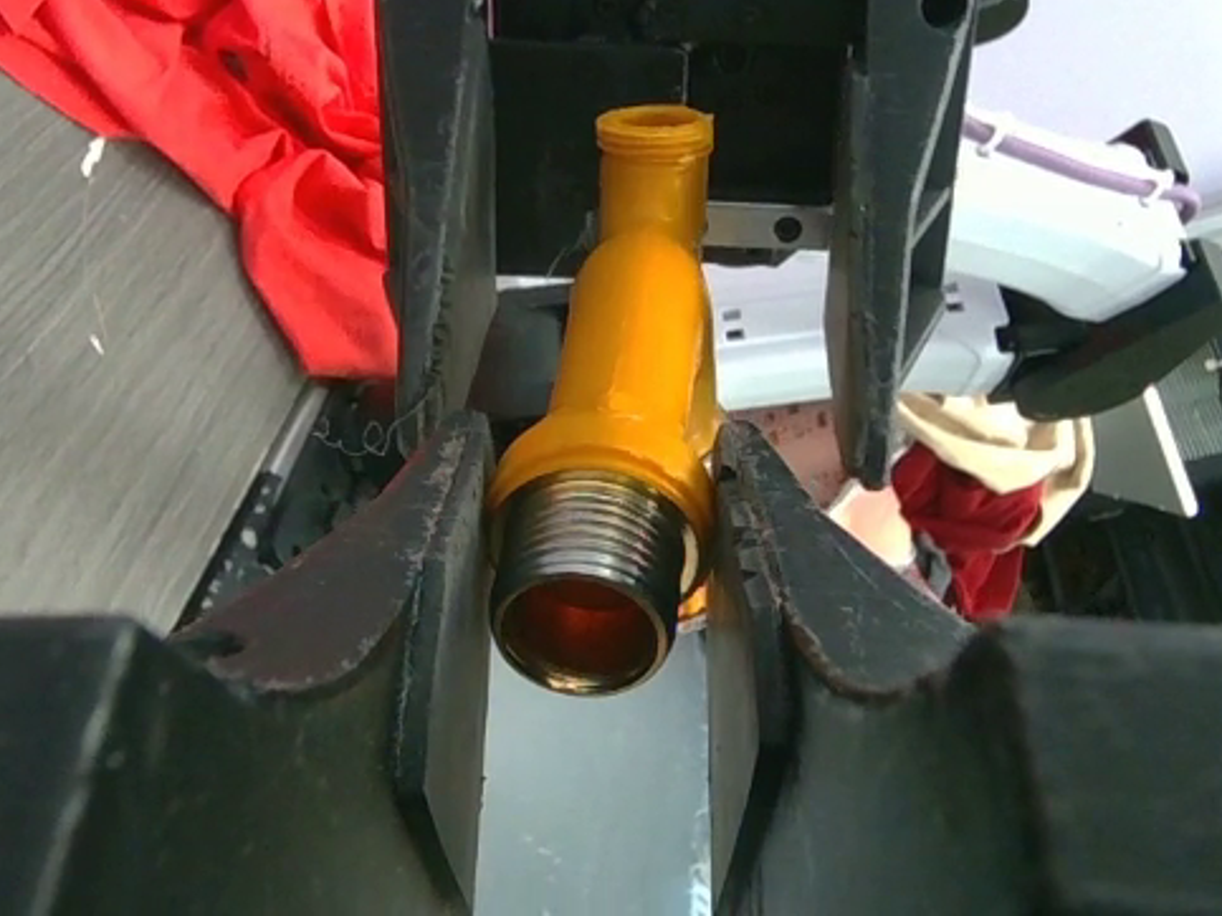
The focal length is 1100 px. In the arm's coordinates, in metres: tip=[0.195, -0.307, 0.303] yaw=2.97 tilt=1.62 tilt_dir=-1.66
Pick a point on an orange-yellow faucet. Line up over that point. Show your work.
Orange-yellow faucet: at (603, 479)
Spot straight below the gripper: left of the image
Offset right in the image ~ -0.018 m (as if seen from straight overhead; perspective puts the point's pixel right of the landing spot)
Offset up in the image ~ -0.023 m
Image right, in the arm's axes = (cos(yaw), sin(yaw)) = (cos(2.97), sin(2.97)) = (-0.985, 0.171)
Image up, in the arm's axes = (-sin(yaw), cos(yaw)) = (-0.171, -0.985)
Move = offset right * image right + offset up * image up = -0.018 * (-0.985, 0.171) + (-0.023) * (-0.171, -0.985) = (0.022, 0.020) m
Target = tip + move = (0.195, -0.307) + (0.022, 0.020) = (0.217, -0.287) m
Length of the move = sqrt(0.022**2 + 0.020**2) = 0.030 m
Lined up before moving (within 0.02 m)? 0.030 >= 0.02, so no
